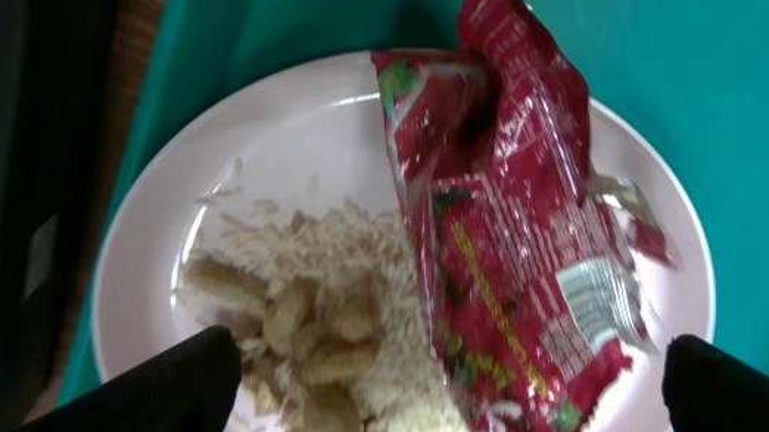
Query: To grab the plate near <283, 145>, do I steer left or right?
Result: Left
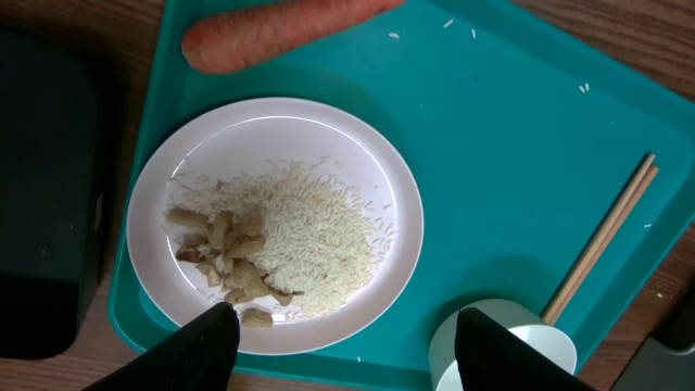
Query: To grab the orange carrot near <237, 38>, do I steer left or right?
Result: Left
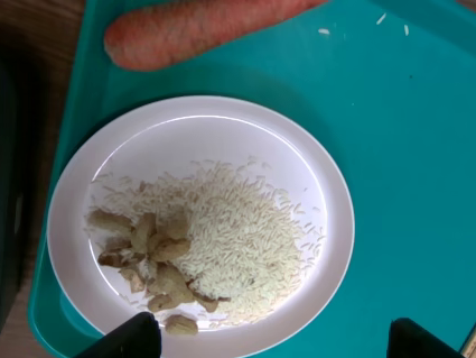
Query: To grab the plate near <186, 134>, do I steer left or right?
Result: Left
